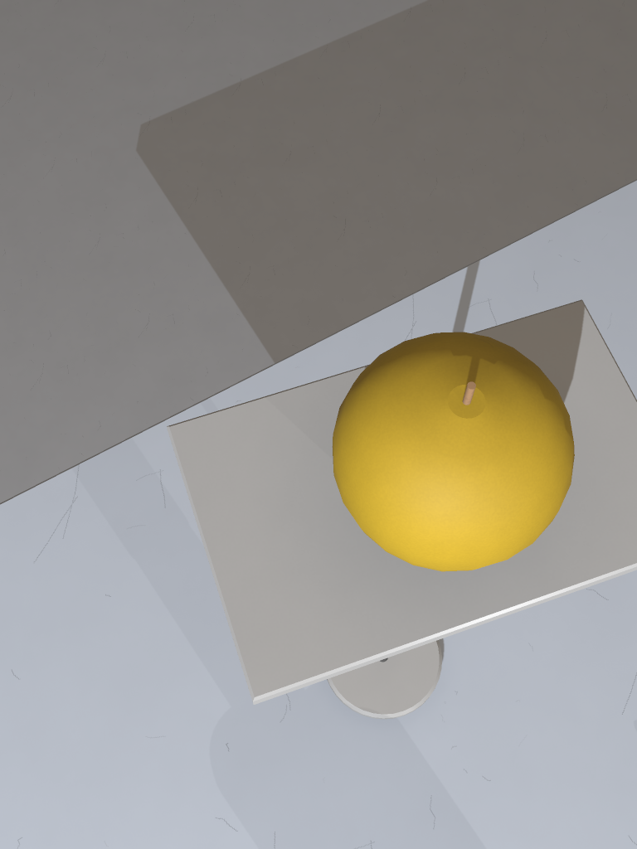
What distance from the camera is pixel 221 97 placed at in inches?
70.17

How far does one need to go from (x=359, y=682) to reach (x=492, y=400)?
0.36 metres

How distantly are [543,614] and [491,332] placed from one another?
0.31 metres

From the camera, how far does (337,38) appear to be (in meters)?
1.84

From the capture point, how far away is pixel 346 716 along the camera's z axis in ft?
2.03

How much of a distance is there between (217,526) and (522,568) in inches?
4.28

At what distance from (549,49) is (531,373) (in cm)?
170.7

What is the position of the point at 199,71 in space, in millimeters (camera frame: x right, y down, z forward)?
(-215, -639, 1808)

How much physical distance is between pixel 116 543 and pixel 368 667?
0.609ft

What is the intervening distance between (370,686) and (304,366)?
0.768 ft

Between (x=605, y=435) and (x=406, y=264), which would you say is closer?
(x=605, y=435)

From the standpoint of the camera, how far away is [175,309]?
1.59 m

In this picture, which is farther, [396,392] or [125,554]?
[125,554]

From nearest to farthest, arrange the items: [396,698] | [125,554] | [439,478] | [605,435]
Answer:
1. [439,478]
2. [605,435]
3. [396,698]
4. [125,554]

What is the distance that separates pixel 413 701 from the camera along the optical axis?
0.61 m

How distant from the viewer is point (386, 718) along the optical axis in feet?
2.01

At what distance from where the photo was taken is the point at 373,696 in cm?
61.6

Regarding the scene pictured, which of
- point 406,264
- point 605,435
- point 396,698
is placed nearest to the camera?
point 605,435

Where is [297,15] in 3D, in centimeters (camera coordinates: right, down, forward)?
(-4.0, -76.6, 187.0)

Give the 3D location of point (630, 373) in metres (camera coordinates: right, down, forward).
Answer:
(0.226, -0.037, 0.724)

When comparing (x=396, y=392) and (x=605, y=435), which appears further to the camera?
(x=605, y=435)

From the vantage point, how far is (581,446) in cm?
37.1

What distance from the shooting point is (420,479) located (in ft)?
0.97
